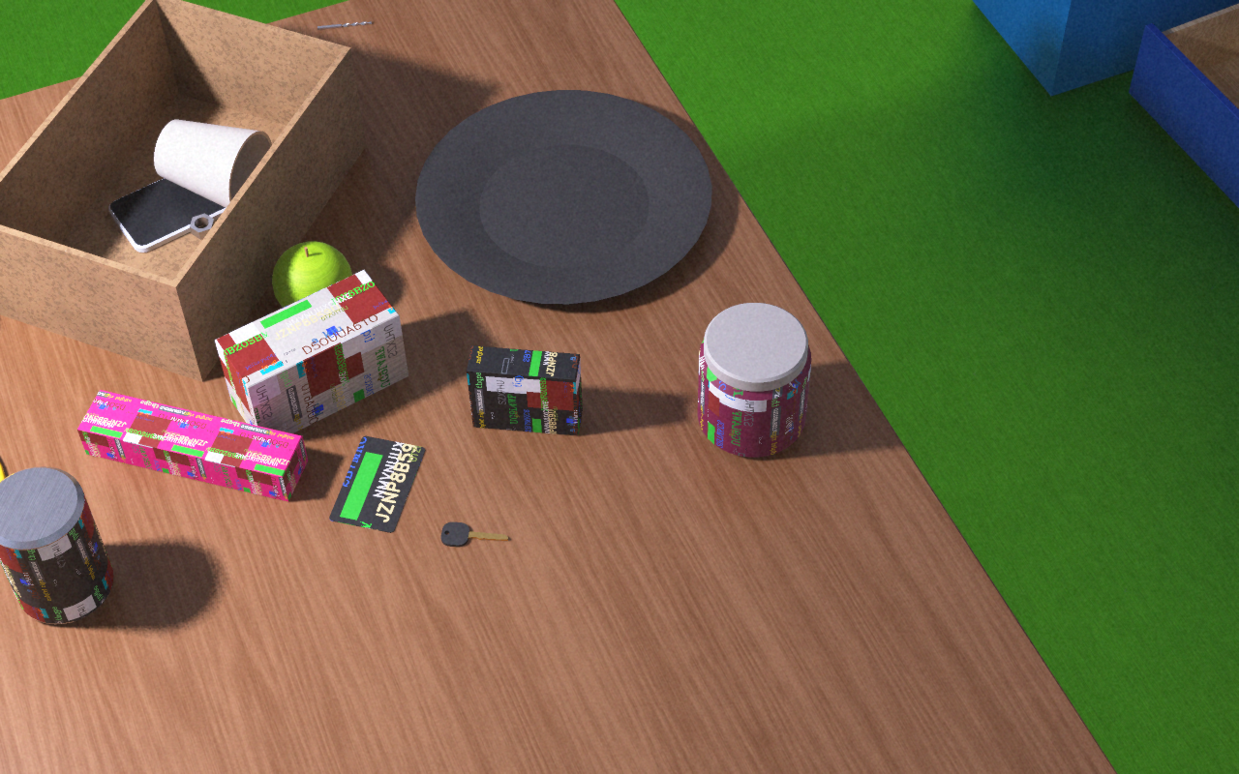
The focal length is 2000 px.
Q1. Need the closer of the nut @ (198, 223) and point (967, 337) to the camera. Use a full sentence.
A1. Of the nut @ (198, 223) and point (967, 337), the lower depth value goes to the nut @ (198, 223).

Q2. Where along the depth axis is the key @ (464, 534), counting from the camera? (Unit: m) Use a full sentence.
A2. The key @ (464, 534) appears at a camera distance of 1.6 meters.

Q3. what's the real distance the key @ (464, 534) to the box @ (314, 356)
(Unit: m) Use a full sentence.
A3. Taking depth into account, the key @ (464, 534) and the box @ (314, 356) are 0.2 meters apart.

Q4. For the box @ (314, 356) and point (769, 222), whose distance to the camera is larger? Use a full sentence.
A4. Looking at the box @ (314, 356) and point (769, 222), the one further back is point (769, 222).

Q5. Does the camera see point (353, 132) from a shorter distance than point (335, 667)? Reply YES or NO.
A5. NO.

